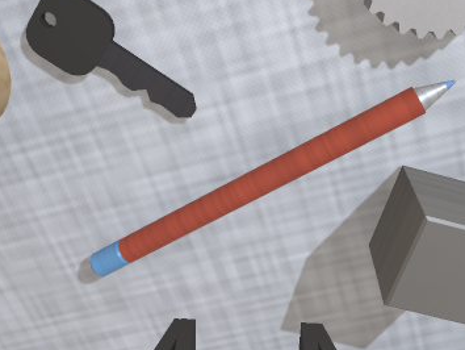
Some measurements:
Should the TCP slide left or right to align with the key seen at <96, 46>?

left

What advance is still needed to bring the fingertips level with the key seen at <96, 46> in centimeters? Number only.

4.9

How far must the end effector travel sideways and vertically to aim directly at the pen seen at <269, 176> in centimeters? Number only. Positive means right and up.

(0.5, 1.7)

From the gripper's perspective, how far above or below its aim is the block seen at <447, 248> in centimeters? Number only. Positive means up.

0.9

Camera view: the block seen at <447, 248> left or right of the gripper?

right

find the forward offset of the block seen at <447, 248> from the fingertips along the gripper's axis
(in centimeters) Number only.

2.1

